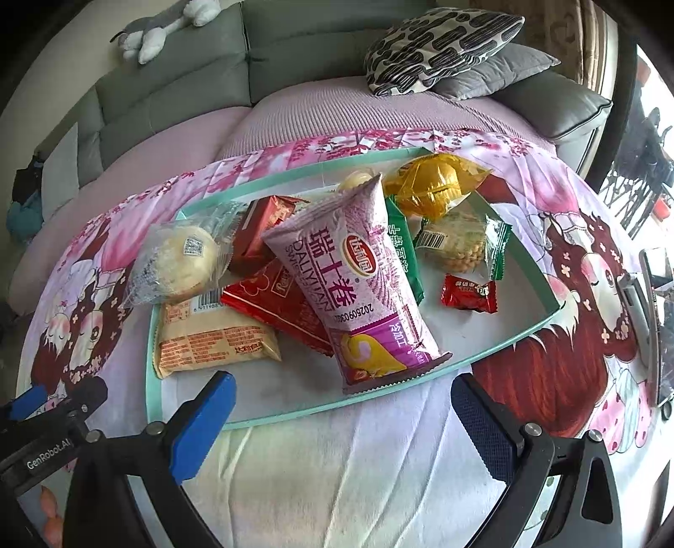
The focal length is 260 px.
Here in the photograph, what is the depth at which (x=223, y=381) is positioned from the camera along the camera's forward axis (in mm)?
96

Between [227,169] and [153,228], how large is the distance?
0.223m

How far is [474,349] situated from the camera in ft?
0.508

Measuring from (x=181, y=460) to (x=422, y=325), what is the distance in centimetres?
11.3

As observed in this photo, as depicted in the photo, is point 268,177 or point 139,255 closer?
point 139,255

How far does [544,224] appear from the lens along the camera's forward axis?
20.8 centimetres

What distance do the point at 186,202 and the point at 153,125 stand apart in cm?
79.6

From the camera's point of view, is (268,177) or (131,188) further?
(131,188)

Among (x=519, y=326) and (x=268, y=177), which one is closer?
(x=519, y=326)

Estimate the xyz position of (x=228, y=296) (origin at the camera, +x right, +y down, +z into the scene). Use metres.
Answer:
(-0.068, -0.001, 0.144)

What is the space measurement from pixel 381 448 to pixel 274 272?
0.118m

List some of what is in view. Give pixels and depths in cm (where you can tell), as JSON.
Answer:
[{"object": "tan cake pack", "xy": [210, 337], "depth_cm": 15.2}, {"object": "patterned cushion", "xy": [438, 46]}, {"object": "plush toy", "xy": [155, 30]}, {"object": "purple Swiss-roll bag", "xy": [354, 287], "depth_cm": 10.7}, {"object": "mint-rimmed tray", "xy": [154, 379], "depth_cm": 14.3}, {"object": "yellow wrapped cake", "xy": [434, 181], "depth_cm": 15.9}]

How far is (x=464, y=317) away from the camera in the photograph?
0.549ft

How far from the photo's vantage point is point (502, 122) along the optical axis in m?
0.383

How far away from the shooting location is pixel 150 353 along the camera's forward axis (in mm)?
149

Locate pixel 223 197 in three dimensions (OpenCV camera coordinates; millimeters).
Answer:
(-128, -108, 245)

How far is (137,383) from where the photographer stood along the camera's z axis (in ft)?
0.545

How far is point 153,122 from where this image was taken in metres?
0.616
